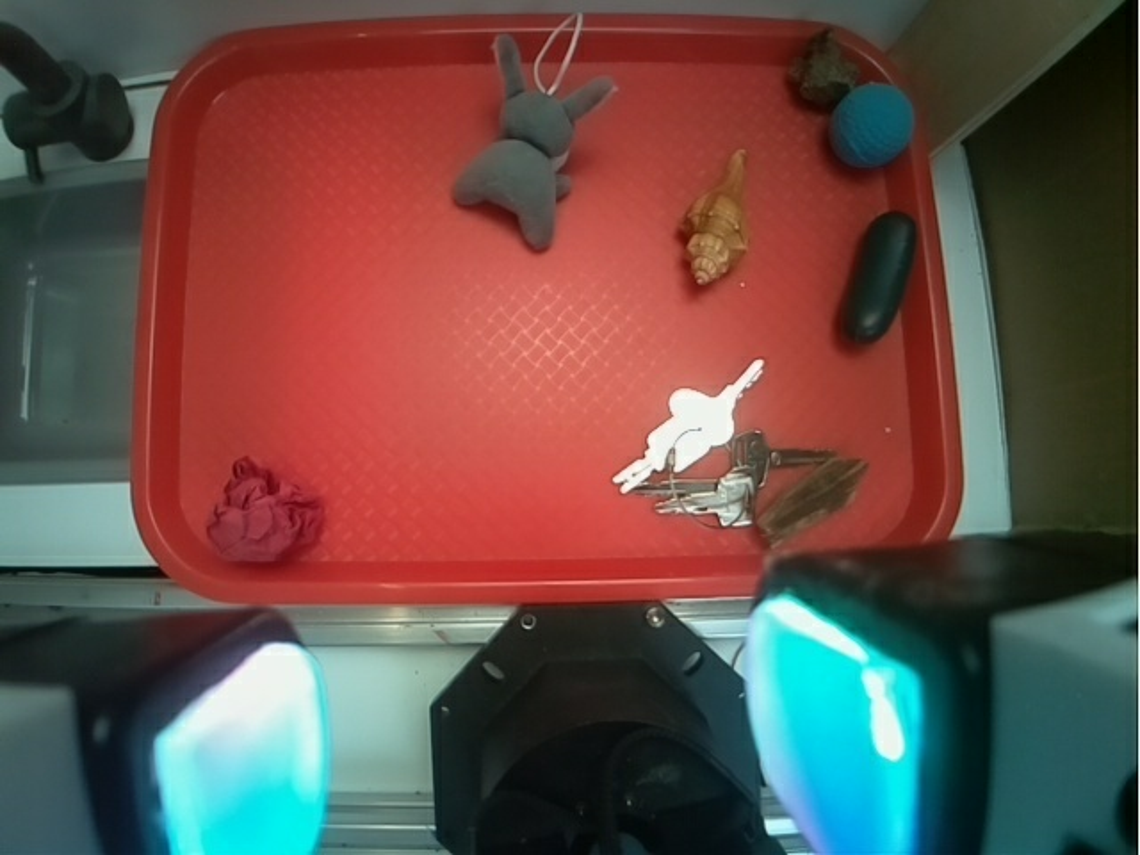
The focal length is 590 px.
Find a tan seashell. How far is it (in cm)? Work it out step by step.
Pixel: (716, 219)
Edge pixels: (684, 218), (743, 217)
Apparent size = sqrt((743 - 684)^2 + (218 - 217)^2) = 59 px
Physical size: about 2.8 cm
Distance from the camera = focal length * physical size / apparent size = 590 * 2.8 / 59 = 28.0 cm
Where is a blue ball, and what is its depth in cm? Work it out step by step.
Pixel: (870, 125)
Edge pixels: (871, 82), (871, 168)
Apparent size = 168 - 82 = 86 px
Physical size: about 4.4 cm
Distance from the camera = focal length * physical size / apparent size = 590 * 4.4 / 86 = 30.2 cm
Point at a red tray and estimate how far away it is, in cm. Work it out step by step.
Pixel: (535, 446)
Edge pixels: (138, 318), (946, 301)
Apparent size = sqrt((946 - 138)^2 + (318 - 301)^2) = 808 px
Physical size: about 42.0 cm
Distance from the camera = focal length * physical size / apparent size = 590 * 42.0 / 808 = 30.7 cm
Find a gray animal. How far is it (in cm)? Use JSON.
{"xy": [524, 146], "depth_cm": 28.1}
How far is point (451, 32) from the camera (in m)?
0.306
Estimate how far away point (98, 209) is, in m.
0.312
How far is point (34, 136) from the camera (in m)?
0.293
